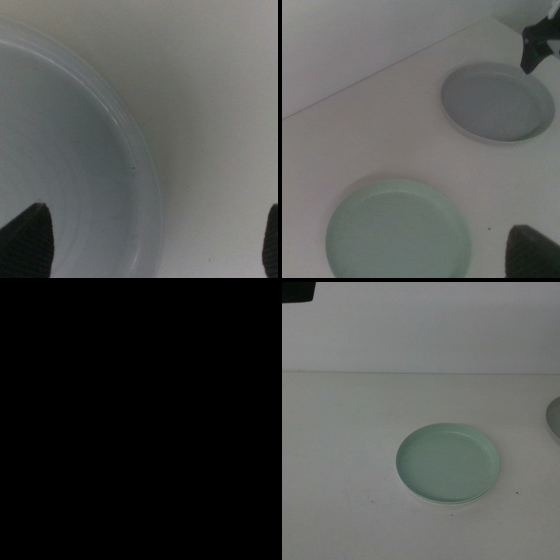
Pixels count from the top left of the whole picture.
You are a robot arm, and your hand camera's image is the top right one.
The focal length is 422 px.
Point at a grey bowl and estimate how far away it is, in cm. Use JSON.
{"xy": [498, 103], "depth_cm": 73.2}
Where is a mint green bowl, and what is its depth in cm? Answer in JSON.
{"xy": [398, 243], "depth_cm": 56.6}
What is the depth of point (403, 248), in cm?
56.1
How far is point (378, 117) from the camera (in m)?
0.728
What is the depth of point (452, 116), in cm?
71.7
